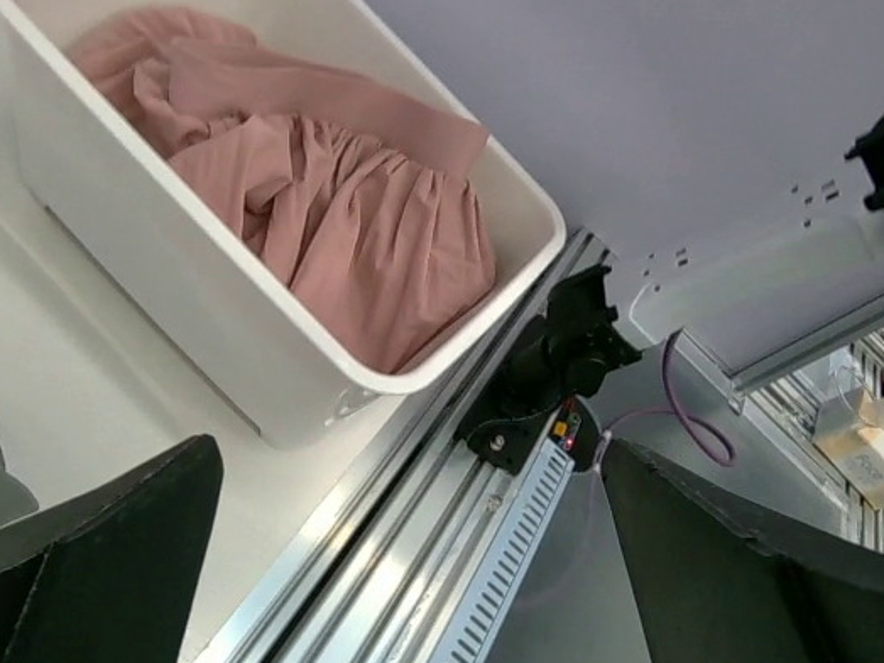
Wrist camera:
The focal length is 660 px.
The gap between the jaw tips and the white bin at <90, 168> is about 35 cm.
